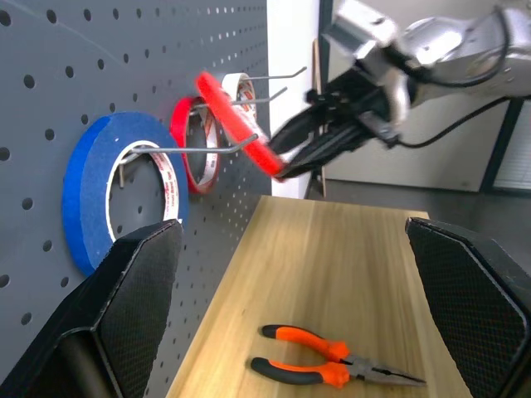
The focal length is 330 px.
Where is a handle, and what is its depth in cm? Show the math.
Location: (334, 351)
Edge pixels: (263, 327), (347, 354)
Span in the image = √((347 - 263)² + (354 - 327)²) = 88 px
Real span ≈ 8.8 cm
Depth = focal length · real span / span in the image = 330 · 8.8 / 88 = 33.0 cm
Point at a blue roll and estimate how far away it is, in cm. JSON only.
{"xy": [114, 133], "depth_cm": 19.2}
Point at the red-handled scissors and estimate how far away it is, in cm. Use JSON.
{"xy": [345, 366], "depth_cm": 30.3}
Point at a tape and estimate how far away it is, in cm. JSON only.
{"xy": [185, 126], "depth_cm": 27.3}
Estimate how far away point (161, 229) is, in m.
0.09
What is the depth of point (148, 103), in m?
0.24
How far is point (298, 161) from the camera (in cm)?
28.9
